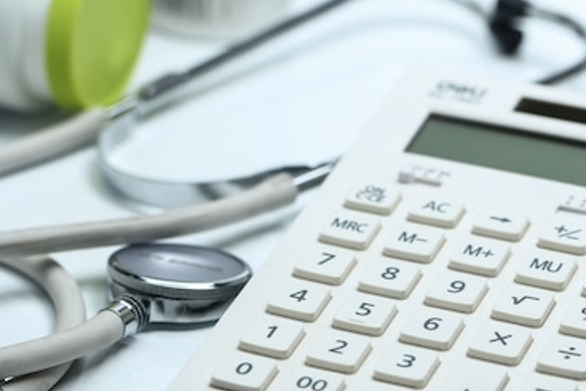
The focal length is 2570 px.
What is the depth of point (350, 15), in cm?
93.3
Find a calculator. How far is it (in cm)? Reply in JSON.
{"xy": [471, 284], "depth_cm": 67.9}
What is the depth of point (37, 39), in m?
0.811
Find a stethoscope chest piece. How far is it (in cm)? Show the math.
Pixel: (178, 281)
Edges: (107, 273), (243, 286)
Span in the image = sqrt((243 - 107)**2 + (286 - 273)**2) = 137 px
True span ~ 3.7 cm
Distance = focal length * true span / span in the image = 2570 * 3.7 / 137 = 69.4 cm
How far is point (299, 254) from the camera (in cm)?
69.8
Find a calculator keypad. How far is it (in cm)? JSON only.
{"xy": [438, 315], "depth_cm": 66.9}
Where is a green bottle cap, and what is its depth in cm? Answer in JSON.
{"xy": [98, 23], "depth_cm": 83.3}
